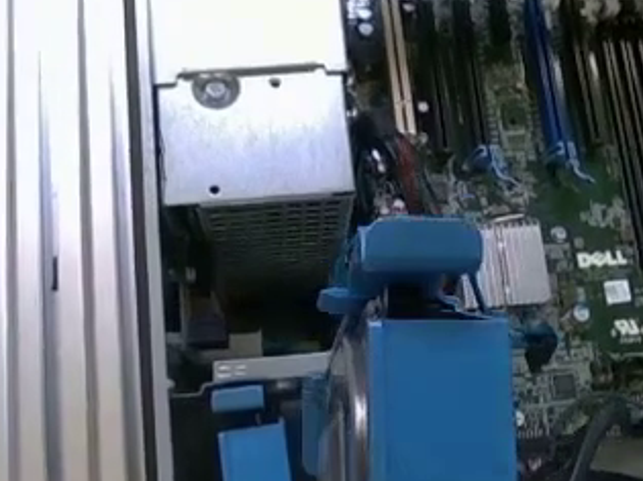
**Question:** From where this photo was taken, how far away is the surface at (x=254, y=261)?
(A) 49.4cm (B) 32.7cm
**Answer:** B

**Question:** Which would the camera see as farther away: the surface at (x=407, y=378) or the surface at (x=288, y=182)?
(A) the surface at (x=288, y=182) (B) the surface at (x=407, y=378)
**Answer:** A

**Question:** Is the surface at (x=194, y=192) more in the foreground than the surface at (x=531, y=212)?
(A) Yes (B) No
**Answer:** A

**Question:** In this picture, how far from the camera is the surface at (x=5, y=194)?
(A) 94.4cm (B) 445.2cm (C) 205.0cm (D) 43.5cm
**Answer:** D

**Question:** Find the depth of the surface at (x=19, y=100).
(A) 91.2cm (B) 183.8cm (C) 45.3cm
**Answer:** C

